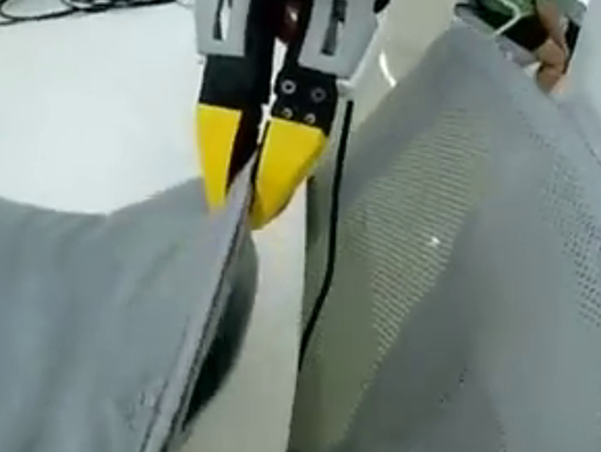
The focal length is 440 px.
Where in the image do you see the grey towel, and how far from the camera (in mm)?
(7, 336), 202 mm

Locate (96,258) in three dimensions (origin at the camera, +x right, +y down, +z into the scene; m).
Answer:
(-0.124, 0.019, 0.248)

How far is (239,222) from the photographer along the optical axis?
17.1cm

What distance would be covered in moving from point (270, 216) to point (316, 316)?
0.413ft

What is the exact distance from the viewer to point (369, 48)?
168 millimetres

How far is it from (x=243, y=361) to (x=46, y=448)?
0.398 feet

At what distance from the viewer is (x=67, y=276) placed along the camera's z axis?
0.236 m

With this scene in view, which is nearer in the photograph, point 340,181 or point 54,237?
point 54,237

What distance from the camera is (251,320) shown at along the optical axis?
0.875ft

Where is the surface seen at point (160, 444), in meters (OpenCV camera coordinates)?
(-0.034, 0.058, 0.101)

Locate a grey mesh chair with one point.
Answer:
(483,428)

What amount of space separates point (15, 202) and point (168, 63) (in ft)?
0.819

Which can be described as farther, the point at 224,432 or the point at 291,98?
the point at 224,432

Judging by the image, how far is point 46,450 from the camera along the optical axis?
171 millimetres

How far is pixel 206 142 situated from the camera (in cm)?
18.2

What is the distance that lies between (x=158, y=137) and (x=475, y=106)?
254mm

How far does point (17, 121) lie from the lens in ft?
1.105

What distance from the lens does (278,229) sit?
0.320 metres

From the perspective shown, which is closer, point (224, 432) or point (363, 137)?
point (224, 432)
